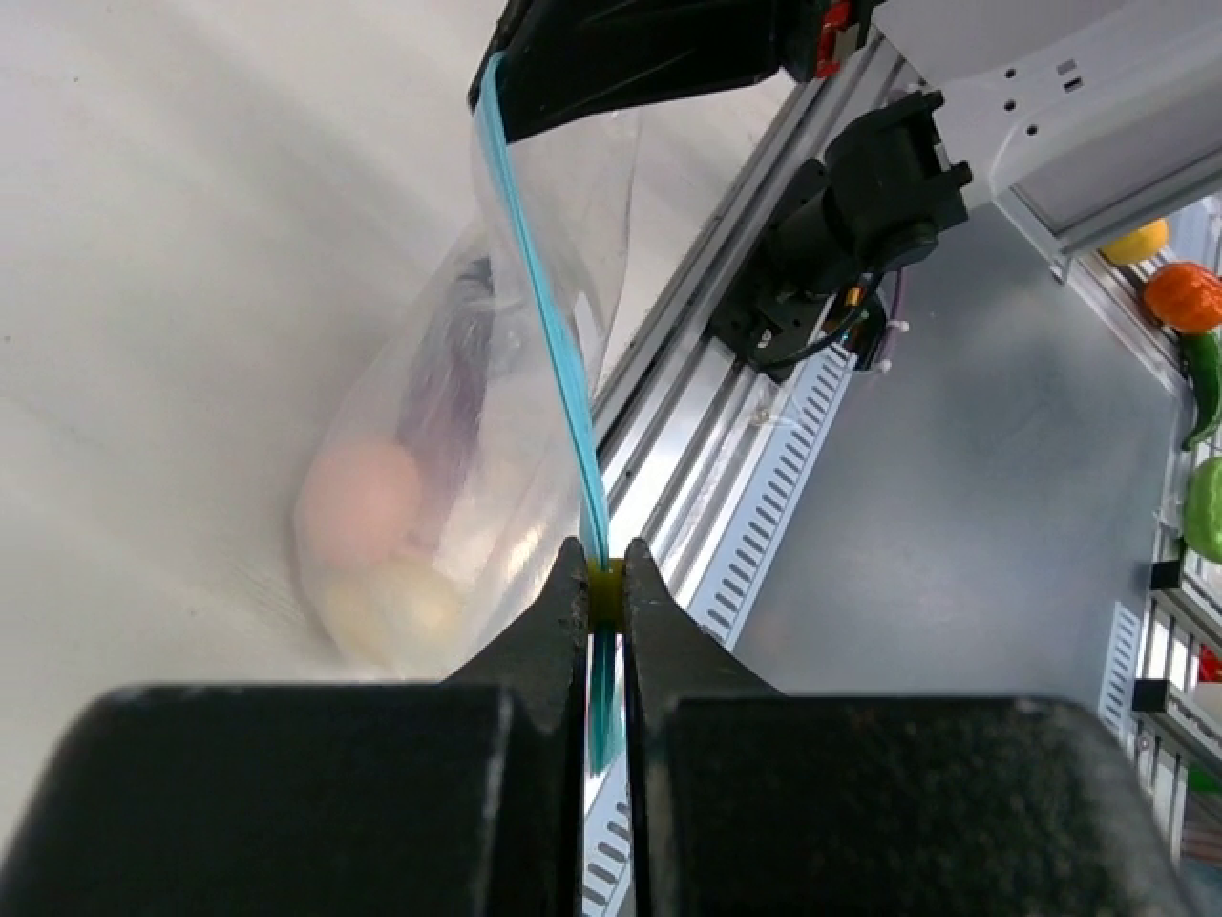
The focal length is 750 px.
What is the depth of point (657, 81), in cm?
20.1
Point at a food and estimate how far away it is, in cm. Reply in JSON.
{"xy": [1180, 295], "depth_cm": 78.2}
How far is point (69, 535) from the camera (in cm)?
31.8
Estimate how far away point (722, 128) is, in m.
0.570
